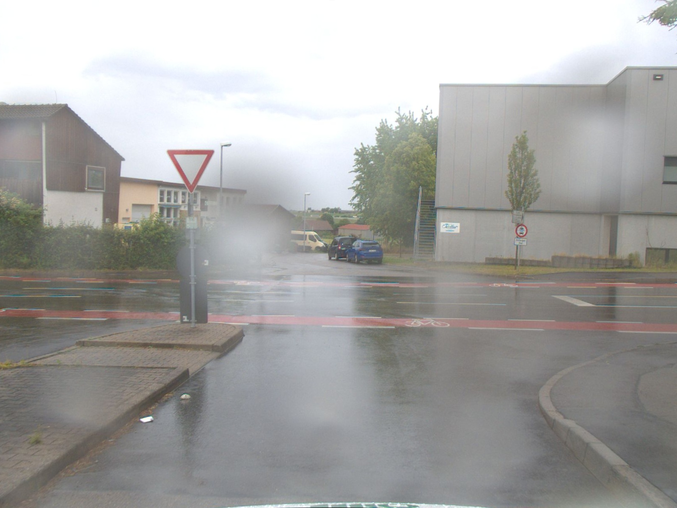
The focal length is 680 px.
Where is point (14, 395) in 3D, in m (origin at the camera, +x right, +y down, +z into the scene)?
(-3.13, 1.30, 6.57)

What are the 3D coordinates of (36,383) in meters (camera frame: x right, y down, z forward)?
(-3.14, 1.28, 7.08)

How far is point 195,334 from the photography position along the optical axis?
11.5m

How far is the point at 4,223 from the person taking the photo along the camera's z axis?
29626mm

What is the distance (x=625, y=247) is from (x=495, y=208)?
8477 millimetres

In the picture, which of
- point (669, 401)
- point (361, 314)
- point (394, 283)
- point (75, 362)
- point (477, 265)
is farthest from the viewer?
point (477, 265)

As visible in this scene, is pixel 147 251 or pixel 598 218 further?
pixel 598 218

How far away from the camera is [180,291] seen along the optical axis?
3288 cm

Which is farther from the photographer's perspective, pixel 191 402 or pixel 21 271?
pixel 21 271

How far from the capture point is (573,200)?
42383 millimetres

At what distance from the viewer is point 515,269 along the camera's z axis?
32.8 m

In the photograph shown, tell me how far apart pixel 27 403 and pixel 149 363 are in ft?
9.13

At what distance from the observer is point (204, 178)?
11988 millimetres

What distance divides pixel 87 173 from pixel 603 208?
3134cm

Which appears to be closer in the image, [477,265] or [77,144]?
[477,265]

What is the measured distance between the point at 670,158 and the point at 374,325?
105 ft

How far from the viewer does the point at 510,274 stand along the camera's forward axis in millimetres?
30729

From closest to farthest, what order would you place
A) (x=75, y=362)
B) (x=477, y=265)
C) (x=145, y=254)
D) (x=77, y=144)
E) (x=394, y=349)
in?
(x=75, y=362)
(x=394, y=349)
(x=145, y=254)
(x=477, y=265)
(x=77, y=144)

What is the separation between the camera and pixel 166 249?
32152 mm

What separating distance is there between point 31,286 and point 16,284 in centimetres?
65

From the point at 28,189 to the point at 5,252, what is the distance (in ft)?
30.1

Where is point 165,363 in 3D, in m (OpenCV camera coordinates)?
(-2.35, 1.41, 9.25)

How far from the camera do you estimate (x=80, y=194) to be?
133ft
